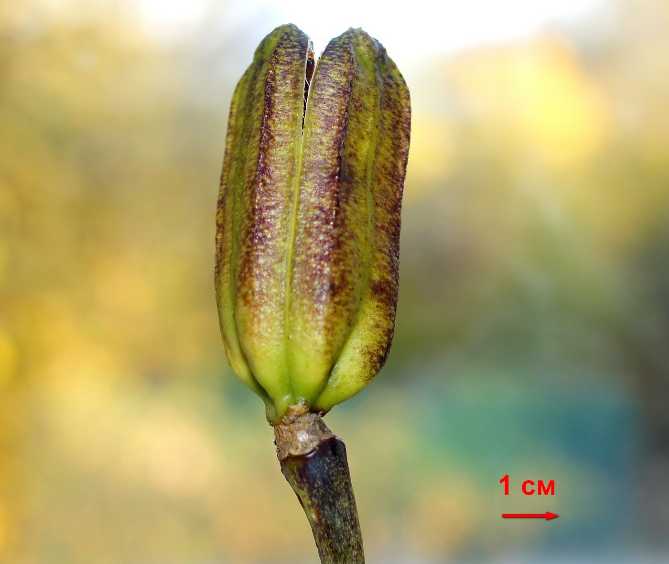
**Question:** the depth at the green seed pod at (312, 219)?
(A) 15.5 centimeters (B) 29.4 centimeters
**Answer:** A

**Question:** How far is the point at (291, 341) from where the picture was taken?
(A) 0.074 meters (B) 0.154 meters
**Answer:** B

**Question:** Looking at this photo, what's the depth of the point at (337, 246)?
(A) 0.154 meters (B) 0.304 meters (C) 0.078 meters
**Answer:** A

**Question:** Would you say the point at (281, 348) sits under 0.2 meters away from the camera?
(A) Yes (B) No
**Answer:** A

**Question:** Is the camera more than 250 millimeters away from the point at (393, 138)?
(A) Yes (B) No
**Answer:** B

